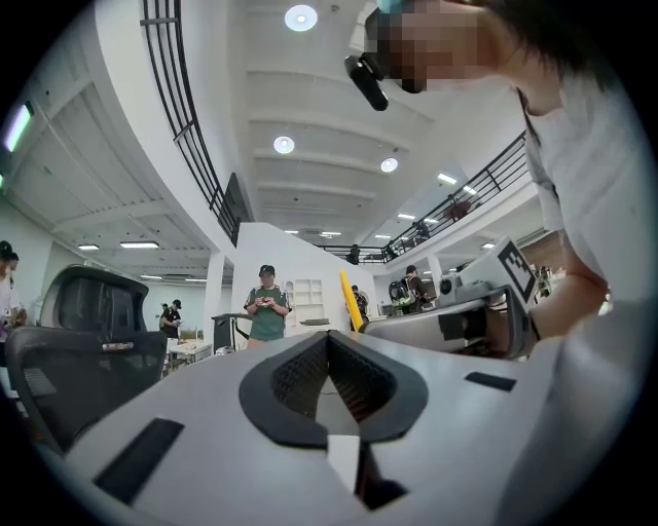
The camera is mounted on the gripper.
From the lens, the surface at [216, 238] is about two hundred fifty-nine centimetres away.
The distance from the camera to the surface at [423, 203] is six hundred three centimetres.
Of the two, the surface at [204, 262] and the surface at [327, 213], the one nearest the camera is the surface at [204, 262].
In this photo, of the surface at [447, 173] and the surface at [311, 288], the more distant one is the surface at [447, 173].
The image puts the surface at [287, 226] at a depth of seven hundred sixty-seven centimetres.
